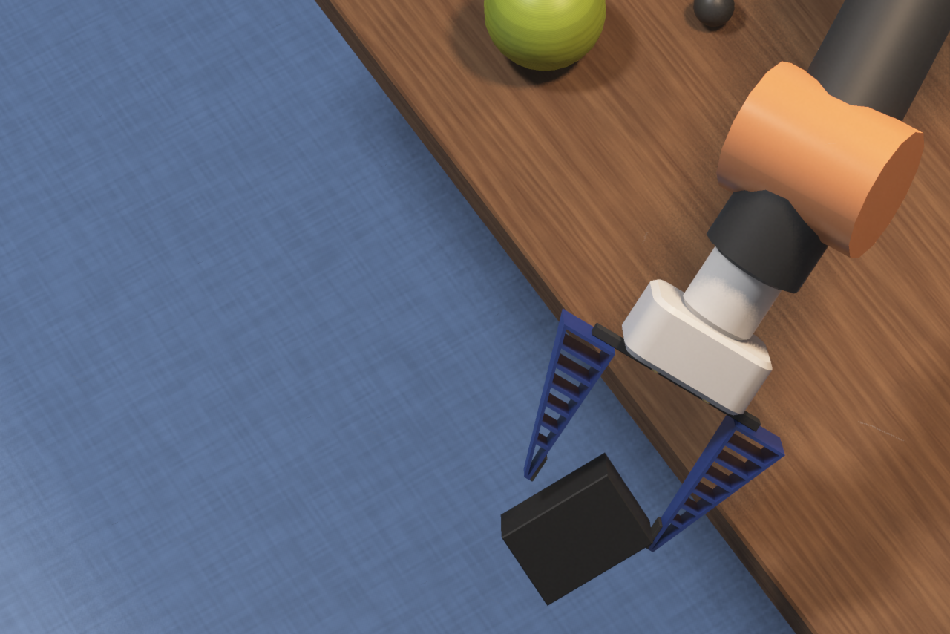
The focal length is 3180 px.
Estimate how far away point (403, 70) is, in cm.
211.9
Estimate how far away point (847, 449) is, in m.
1.96
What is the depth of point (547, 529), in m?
1.82
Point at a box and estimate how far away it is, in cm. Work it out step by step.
Position in the image: (576, 528)
Opposite edges: (519, 563), (632, 495)
Span in pixels = √((632 - 519)² + (563 - 495)²) = 132 px
True span ≈ 7.6 cm
Distance = focal length × true span / span in pixels = 3180 × 7.6 / 132 = 183.1 cm
